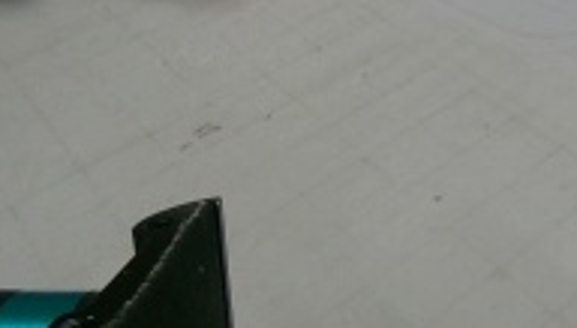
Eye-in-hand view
Prompt: Range to the spot at <323, 52>, in mm? Roughly is fine.
Response: 251 millimetres

Prompt: Range to the spot at <410, 130>, in mm? Roughly is fine.
Response: 213 millimetres

Prompt: Range to the spot at <386, 176>, in mm? Roughly is fine.
Response: 201 millimetres

Prompt: Range to the spot at <73, 326>, in mm? Roughly is fine.
Response: 71 millimetres

Prompt: Range to the spot at <235, 242>, in mm? Roughly is fine.
Response: 192 millimetres

